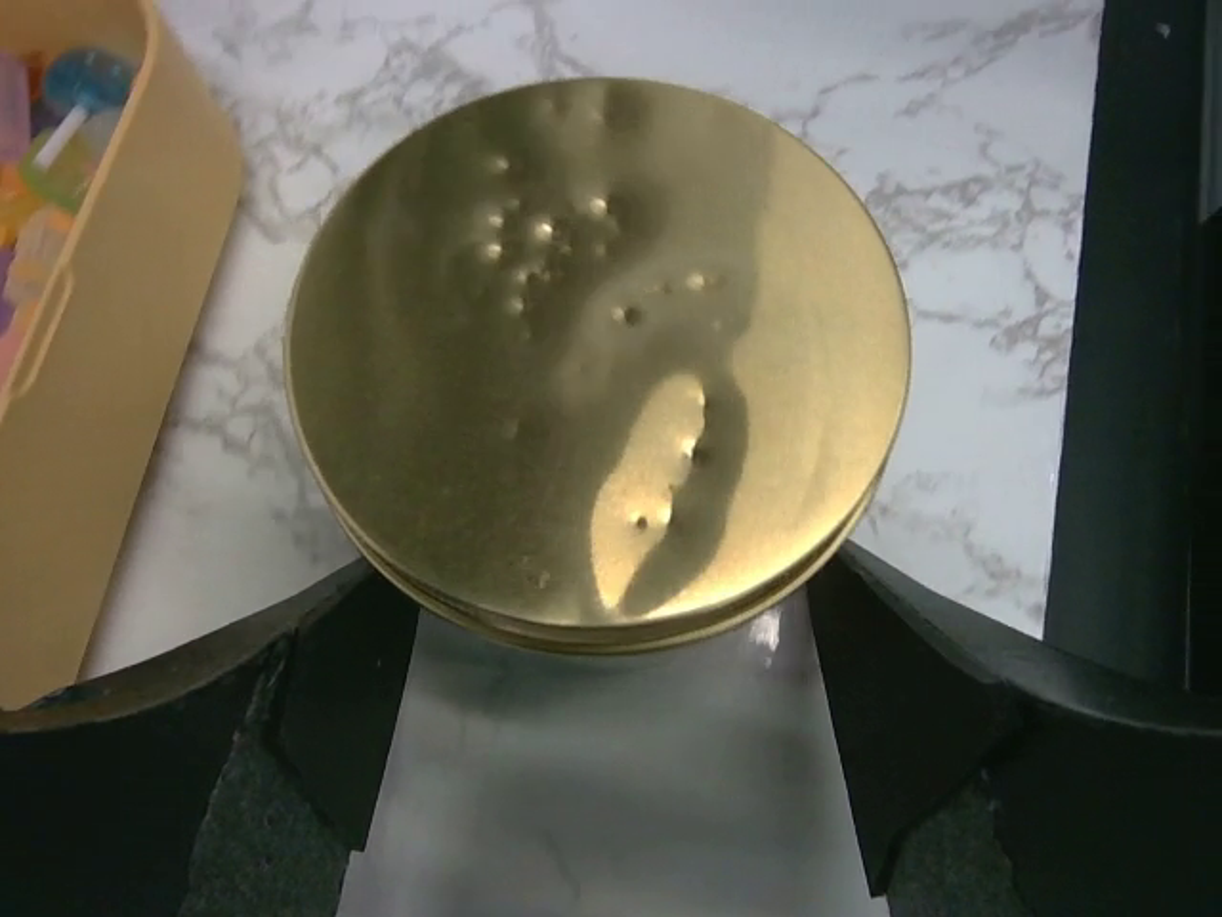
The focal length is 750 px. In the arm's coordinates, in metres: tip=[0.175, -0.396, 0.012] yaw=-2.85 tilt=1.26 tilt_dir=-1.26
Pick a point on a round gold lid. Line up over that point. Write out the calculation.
Round gold lid: at (598, 363)
Spot straight below the gripper: (613, 554)
Offset right in the image ≈ 0.002 m
Offset up in the image ≈ 0.008 m
Image right, in the arm's axes = (cos(yaw), sin(yaw)) = (cos(-2.85), sin(-2.85)) = (-0.958, -0.287)
Image up, in the arm's axes = (-sin(yaw), cos(yaw)) = (0.287, -0.958)
Move = offset right × image right + offset up × image up = 0.002 × (-0.958, -0.287) + 0.008 × (0.287, -0.958) = (0.000, -0.008) m
Target = tip + move = (0.175, -0.396) + (0.000, -0.008) = (0.175, -0.404) m
Distance to move = √(0.000² + (-0.008)²) = 0.008 m
Lined up before the move (within 0.02 m)? 0.008 < 0.02, so yes
